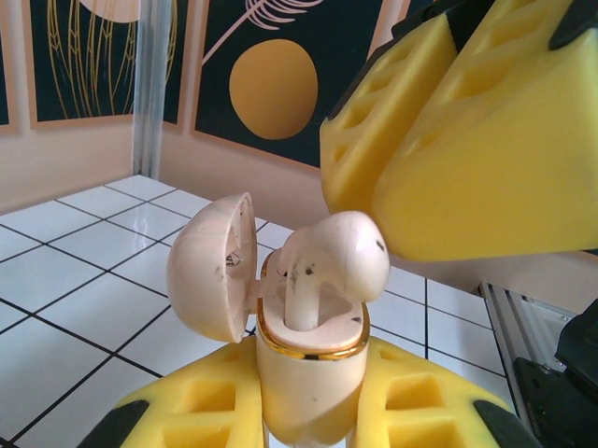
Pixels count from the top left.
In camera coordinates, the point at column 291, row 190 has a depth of 29 in.
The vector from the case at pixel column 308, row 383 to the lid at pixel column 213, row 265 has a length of 1 in.
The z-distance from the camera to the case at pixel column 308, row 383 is 3 in.
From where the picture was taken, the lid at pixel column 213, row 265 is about 3 in away.
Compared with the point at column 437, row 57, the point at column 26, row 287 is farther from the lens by 12 in.
